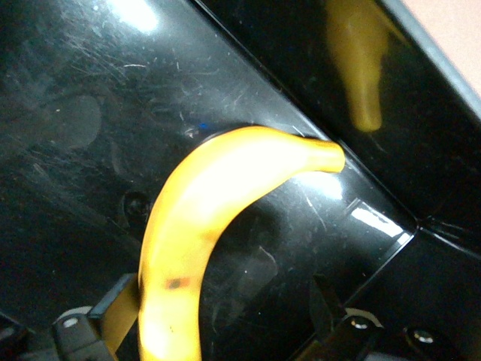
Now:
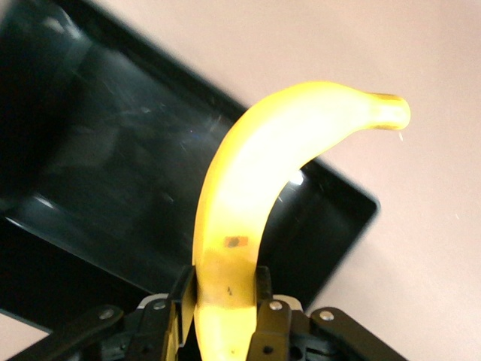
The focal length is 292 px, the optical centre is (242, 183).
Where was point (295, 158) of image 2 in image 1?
moved
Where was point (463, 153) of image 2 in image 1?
out of view
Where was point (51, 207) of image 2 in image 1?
out of view
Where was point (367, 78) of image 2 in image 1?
out of view
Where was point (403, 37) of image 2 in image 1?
out of view
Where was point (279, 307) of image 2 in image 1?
on the gripper
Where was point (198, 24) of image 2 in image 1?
out of view
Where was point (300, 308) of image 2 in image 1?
on the gripper
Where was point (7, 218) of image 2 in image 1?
out of view
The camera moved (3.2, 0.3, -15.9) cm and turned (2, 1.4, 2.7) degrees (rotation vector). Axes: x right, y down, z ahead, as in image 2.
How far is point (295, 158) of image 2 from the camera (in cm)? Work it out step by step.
Same point in image 1: it moved, so can't triangulate
Depth: about 12.7 cm
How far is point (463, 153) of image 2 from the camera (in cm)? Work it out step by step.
Same point in image 1: out of view, so can't triangulate
Depth: about 36.2 cm
